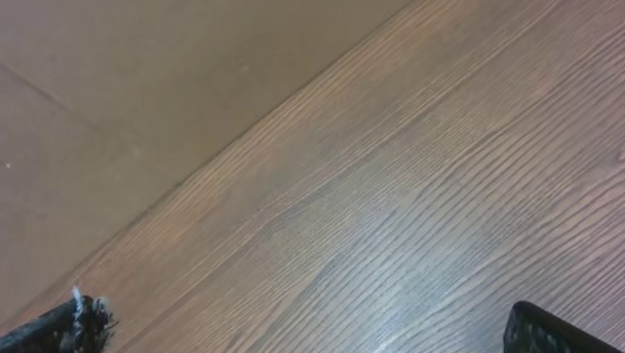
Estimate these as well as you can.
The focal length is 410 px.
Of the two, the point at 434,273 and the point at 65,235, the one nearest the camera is the point at 434,273.
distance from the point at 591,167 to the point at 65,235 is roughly 72cm
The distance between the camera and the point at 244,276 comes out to 57cm.
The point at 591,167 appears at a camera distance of 49cm.
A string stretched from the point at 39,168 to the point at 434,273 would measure 50cm.
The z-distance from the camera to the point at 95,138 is 51cm.
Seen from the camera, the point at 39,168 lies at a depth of 50cm.
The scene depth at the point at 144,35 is 45cm.
